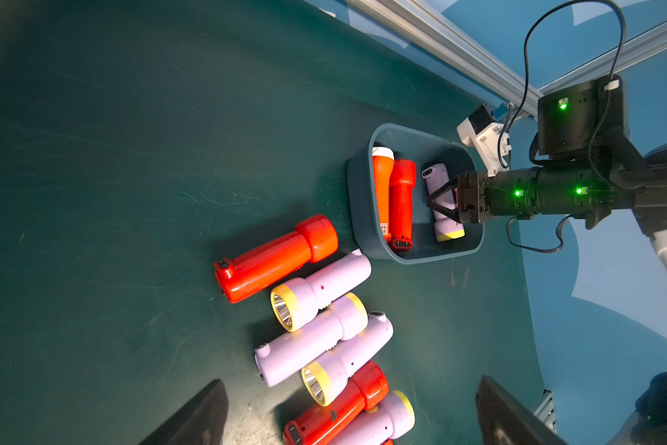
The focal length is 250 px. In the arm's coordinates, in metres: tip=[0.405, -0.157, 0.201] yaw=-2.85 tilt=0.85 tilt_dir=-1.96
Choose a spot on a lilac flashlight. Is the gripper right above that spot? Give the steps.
Lilac flashlight: at (437, 177)
Spot straight below the gripper: (239, 314)
Gap right in the picture ≈ 0.294 m
Gap up in the picture ≈ 0.190 m
Picture right, in the arm's axes = (cos(yaw), sin(yaw)) = (cos(-2.85), sin(-2.85)) = (-0.958, -0.287)
Picture up, in the arm's axes = (-sin(yaw), cos(yaw)) = (0.287, -0.958)
Move = gap right × picture right + gap up × picture up = 0.294 × (-0.958, -0.287) + 0.190 × (0.287, -0.958) = (-0.227, -0.266) m
Goal = tip + move = (0.405, -0.157) + (-0.227, -0.266) = (0.178, -0.423) m
Length of the move = √((-0.227)² + (-0.266)²) = 0.350 m
Lined up (within 0.02 m)? 0.350 ≥ 0.02, so no
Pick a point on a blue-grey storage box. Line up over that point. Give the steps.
Blue-grey storage box: at (356, 201)
Spot straight below the gripper: (239, 314)
Gap right in the picture ≈ 0.127 m
Gap up in the picture ≈ 0.124 m
Picture right, in the arm's axes = (cos(yaw), sin(yaw)) = (cos(-2.85), sin(-2.85)) = (-0.958, -0.287)
Picture up, in the arm's axes = (-sin(yaw), cos(yaw)) = (0.287, -0.958)
Move = gap right × picture right + gap up × picture up = 0.127 × (-0.958, -0.287) + 0.124 × (0.287, -0.958) = (-0.086, -0.155) m
Goal = tip + move = (0.405, -0.157) + (-0.086, -0.155) = (0.319, -0.312) m
Length of the move = √((-0.086)² + (-0.155)²) = 0.177 m
Lined up before the move (within 0.02 m)? 0.177 ≥ 0.02, so no
